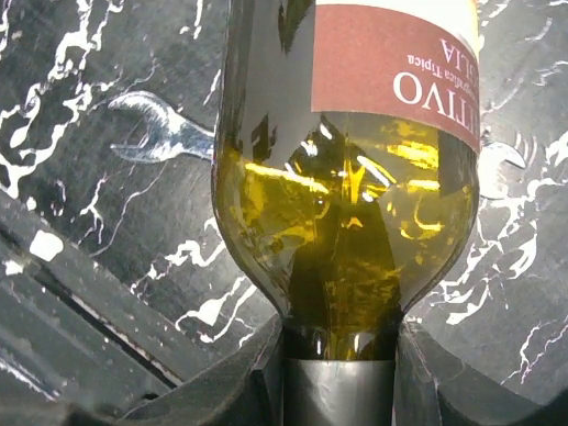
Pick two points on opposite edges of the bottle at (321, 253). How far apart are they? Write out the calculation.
Real size ~ 5.9 cm
Edges: (231, 253), (459, 253)
Apparent size = 459 - 231 = 228 px
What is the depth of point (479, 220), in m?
0.308
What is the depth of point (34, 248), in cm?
32.1
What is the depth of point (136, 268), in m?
0.320
